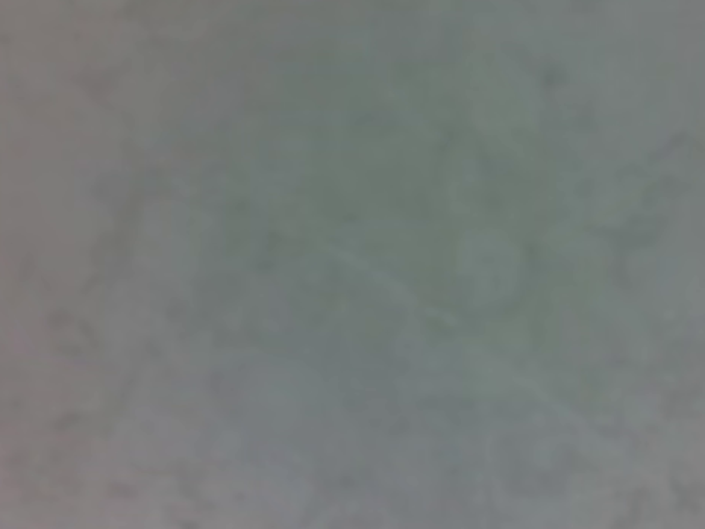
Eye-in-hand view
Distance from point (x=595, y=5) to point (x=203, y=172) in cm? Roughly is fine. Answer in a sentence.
A string stretched from point (x=203, y=172) to point (x=595, y=5) would measure 17cm.
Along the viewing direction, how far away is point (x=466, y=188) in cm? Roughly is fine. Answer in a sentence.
Point (x=466, y=188) appears at a camera distance of 38cm.
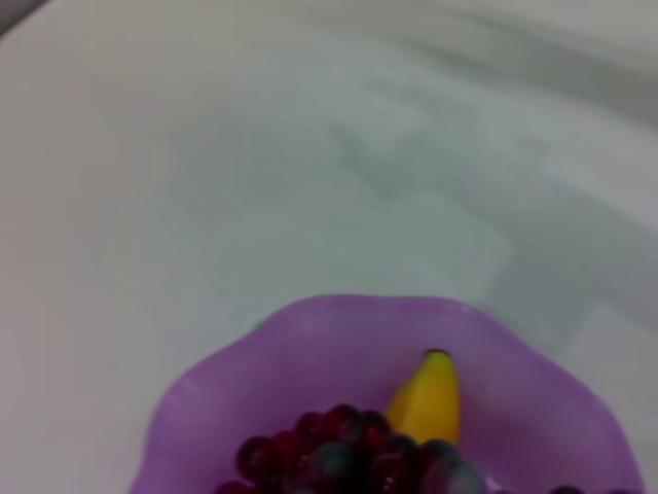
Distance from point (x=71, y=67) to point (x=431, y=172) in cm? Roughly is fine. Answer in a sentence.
A string stretched from point (x=431, y=172) to point (x=71, y=67) would measure 27cm.
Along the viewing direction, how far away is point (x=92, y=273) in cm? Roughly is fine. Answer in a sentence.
Point (x=92, y=273) appears at a camera distance of 36cm.
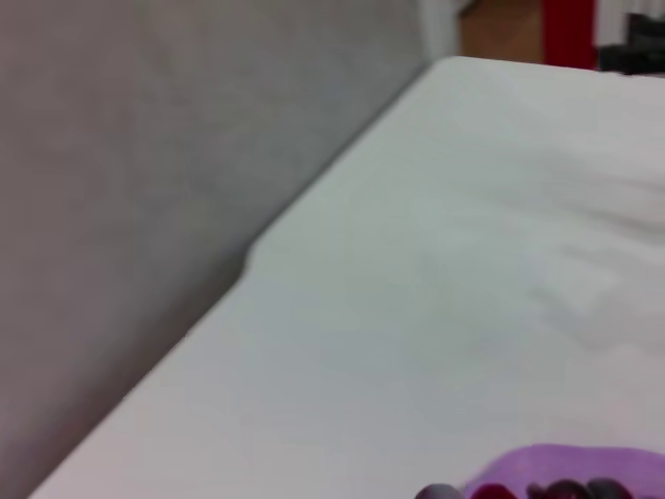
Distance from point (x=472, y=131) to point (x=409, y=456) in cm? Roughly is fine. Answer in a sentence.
A string stretched from point (x=409, y=456) to point (x=472, y=131) would measure 39cm.
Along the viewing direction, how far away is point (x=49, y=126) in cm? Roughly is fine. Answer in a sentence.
Point (x=49, y=126) appears at a camera distance of 48cm.
